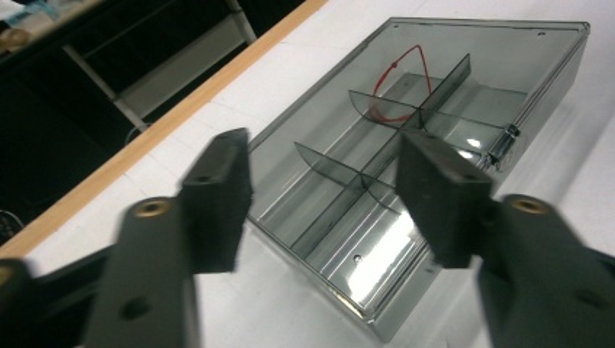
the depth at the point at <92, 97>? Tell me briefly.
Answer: Roughly 133.9 centimetres.
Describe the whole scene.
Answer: A dark two-fingered gripper points toward a transparent grey box with dividers, which sits on a white surface. A thin red loop lies in one of the compartments. The white surface has a wood-coloured edge, with a darker area beyond it.
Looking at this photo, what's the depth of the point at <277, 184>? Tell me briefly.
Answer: 21.8 centimetres from the camera.
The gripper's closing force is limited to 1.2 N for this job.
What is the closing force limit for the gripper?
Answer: The closing force limit is 1.2 N.
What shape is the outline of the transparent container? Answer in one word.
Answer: Rectangular
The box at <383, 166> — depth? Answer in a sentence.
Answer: It's 19.5 centimetres away.
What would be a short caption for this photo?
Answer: Gripper over a clear divided box
